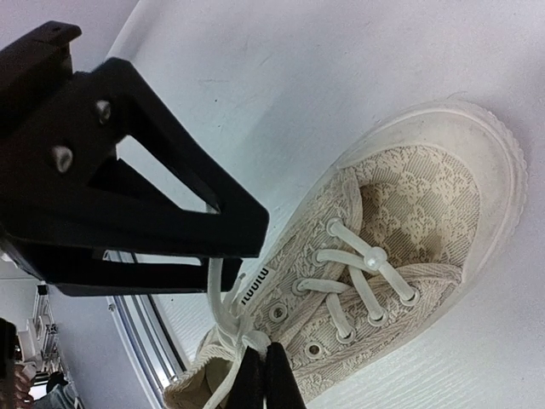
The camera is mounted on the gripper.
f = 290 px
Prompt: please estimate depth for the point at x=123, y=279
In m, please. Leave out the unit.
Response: 0.105

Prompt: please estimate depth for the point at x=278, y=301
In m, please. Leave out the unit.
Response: 0.126

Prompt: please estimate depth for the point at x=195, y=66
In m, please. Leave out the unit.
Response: 0.283

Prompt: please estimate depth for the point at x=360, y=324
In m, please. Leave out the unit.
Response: 0.114

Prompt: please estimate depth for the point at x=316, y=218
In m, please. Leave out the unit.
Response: 0.136

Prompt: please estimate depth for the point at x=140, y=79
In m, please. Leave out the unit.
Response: 0.091

